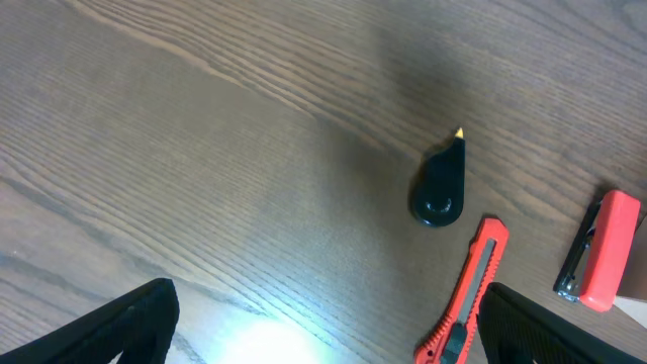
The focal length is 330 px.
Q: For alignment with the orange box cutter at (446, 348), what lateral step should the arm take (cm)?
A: right: 10.2
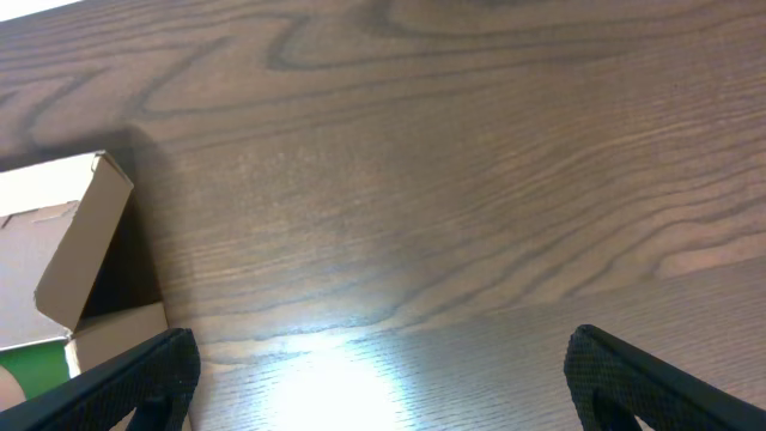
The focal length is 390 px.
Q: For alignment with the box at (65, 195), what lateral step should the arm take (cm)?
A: left: 26.5
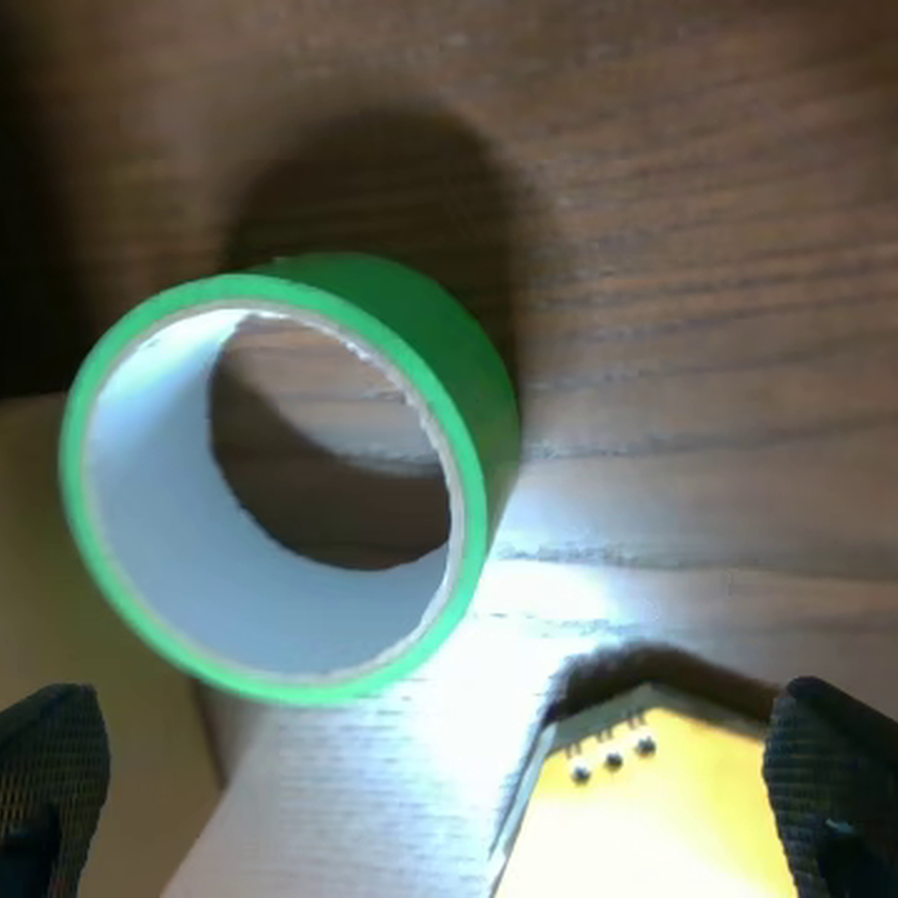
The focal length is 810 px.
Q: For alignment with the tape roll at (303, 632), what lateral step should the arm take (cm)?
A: left: 3.0
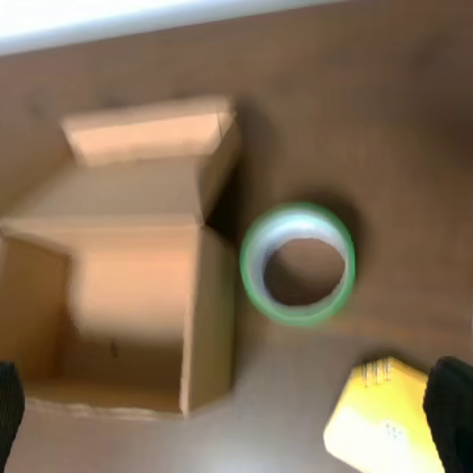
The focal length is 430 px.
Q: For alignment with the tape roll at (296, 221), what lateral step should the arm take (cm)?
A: right: 6.1
